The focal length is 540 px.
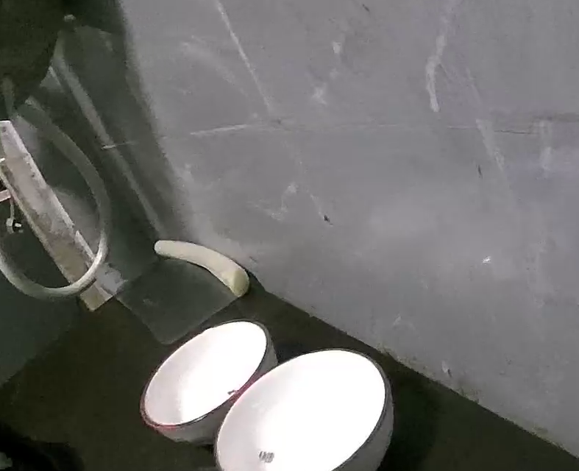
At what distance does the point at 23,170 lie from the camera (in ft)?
2.525

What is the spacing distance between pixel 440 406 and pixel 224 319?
21.3cm

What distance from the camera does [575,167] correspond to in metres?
0.123

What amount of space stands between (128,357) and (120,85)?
0.234 meters

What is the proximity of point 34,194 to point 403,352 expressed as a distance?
27.41 inches

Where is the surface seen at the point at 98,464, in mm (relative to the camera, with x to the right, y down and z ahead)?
(-132, 145, 326)

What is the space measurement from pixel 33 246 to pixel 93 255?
1.197 feet

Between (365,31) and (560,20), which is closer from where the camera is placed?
(560,20)

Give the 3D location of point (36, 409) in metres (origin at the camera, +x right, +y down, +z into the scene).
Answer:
(-0.237, 0.147, 0.447)

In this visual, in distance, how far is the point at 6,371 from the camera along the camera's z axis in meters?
1.115

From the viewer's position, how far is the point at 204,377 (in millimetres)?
311

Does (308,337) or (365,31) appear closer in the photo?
(365,31)

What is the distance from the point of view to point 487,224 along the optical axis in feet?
0.548

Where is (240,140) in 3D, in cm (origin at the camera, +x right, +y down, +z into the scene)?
(-2.8, -5.4, 30.3)

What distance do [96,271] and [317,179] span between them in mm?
586

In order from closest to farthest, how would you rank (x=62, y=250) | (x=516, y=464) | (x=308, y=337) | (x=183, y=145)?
(x=516, y=464), (x=308, y=337), (x=183, y=145), (x=62, y=250)

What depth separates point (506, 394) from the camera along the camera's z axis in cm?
21.3

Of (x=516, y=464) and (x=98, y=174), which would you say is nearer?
(x=516, y=464)

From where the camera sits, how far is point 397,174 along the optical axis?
7.70 inches

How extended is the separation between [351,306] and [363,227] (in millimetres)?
79

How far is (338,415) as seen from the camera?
22.9 centimetres

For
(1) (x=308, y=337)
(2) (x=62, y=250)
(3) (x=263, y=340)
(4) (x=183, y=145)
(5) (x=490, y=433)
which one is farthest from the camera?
(2) (x=62, y=250)

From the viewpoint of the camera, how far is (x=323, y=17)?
6.99 inches
